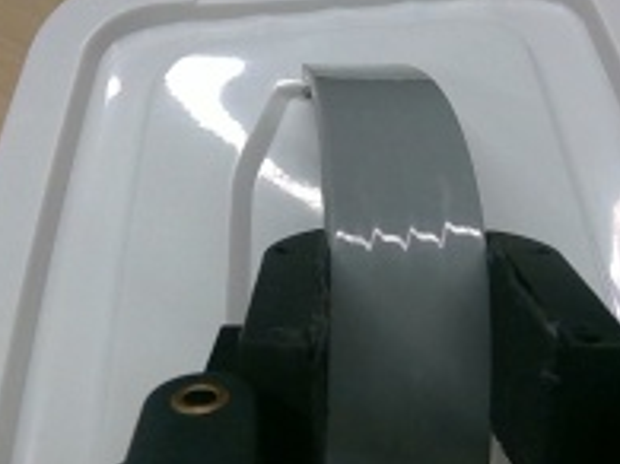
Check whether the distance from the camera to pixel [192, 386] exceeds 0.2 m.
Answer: no
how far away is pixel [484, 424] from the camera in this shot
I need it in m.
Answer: 0.09 m
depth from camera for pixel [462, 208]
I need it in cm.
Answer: 11 cm
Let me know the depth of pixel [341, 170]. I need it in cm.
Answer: 12 cm
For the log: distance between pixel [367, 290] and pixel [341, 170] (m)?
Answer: 0.03 m
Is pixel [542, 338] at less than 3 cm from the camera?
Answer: no
